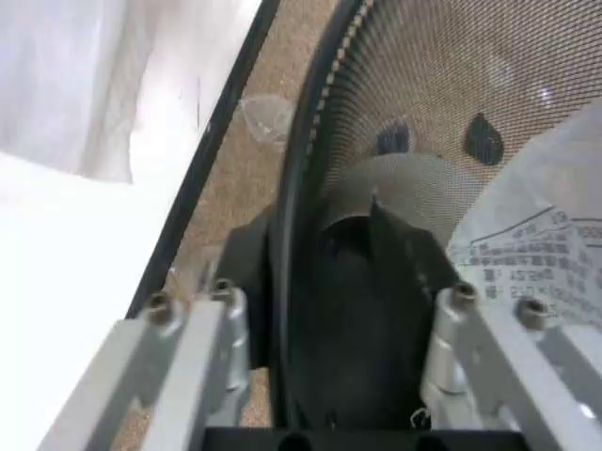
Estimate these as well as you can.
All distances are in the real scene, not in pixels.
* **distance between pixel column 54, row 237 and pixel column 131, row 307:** 7 inches
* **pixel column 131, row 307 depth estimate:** 15 inches
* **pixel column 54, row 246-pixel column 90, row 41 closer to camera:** Pixel column 90, row 41
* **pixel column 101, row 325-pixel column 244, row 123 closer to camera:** Pixel column 101, row 325
